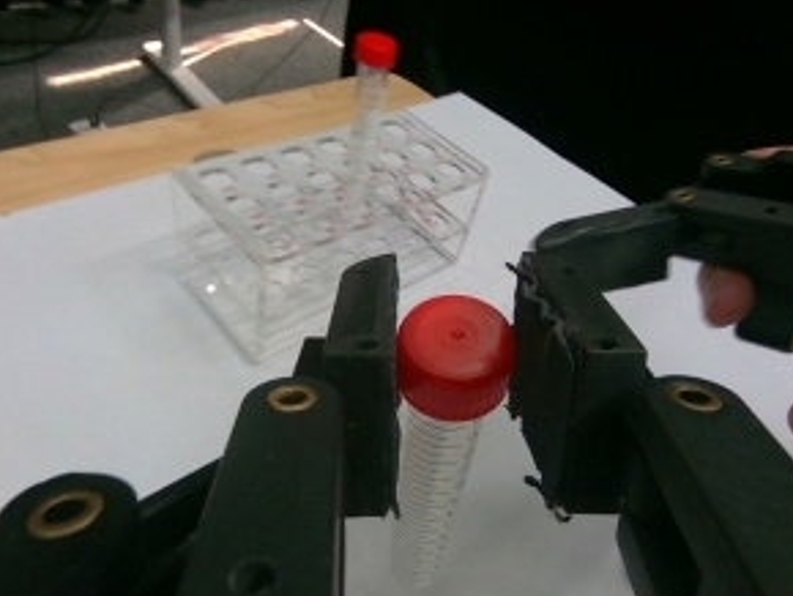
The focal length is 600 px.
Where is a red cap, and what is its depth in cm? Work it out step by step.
Location: (455, 334)
Opposite edges: (455, 296), (455, 419)
Apparent span = 419 - 296 = 123 px
True span ~ 1.9 cm
Distance from the camera = focal length * true span / apparent span = 600 * 1.9 / 123 = 9.3 cm
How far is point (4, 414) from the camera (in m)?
0.258
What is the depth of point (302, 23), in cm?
217.3
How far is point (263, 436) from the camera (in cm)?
6.3
